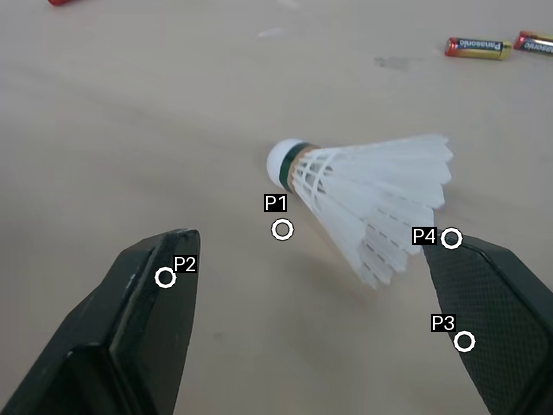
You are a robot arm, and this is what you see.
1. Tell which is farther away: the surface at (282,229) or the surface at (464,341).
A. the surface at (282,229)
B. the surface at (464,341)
A.
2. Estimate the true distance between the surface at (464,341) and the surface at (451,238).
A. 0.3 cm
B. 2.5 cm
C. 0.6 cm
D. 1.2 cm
B.
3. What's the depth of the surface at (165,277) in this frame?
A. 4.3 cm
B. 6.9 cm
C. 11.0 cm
B.
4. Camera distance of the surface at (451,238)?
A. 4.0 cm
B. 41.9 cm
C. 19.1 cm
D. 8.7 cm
D.
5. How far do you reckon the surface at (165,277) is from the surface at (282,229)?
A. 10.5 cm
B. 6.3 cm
A.
